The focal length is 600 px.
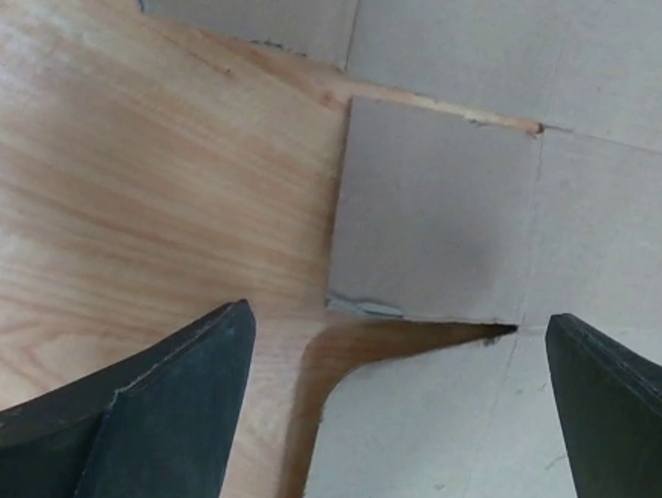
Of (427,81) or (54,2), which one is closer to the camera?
(54,2)

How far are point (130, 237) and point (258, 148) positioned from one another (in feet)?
0.12

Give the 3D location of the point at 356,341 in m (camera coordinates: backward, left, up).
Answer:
(-0.167, -0.007, -0.026)

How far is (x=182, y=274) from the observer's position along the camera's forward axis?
0.15 metres

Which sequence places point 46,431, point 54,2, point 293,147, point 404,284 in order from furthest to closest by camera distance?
1. point 404,284
2. point 293,147
3. point 54,2
4. point 46,431

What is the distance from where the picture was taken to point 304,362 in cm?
16.4

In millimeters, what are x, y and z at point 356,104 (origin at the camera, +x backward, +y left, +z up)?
(-146, -6, 35)

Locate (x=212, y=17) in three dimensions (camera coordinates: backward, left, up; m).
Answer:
(-0.132, 0.025, 0.050)

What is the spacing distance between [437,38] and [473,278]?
0.07 m

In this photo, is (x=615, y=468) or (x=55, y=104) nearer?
(x=615, y=468)

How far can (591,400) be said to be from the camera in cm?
10.9

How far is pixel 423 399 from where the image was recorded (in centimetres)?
17.8

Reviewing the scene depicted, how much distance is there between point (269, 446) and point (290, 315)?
0.04m

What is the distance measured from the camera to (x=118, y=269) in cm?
14.2

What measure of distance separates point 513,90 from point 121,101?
0.322ft

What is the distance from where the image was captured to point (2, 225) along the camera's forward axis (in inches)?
5.23

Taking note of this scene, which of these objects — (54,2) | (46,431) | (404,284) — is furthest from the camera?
(404,284)

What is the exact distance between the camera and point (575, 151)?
17.0 cm

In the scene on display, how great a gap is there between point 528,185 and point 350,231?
0.06m

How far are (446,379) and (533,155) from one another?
7.2 cm

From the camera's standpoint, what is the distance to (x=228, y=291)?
0.15 meters

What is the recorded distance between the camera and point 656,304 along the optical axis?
0.20 metres

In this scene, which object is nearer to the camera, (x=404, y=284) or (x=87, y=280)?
(x=87, y=280)
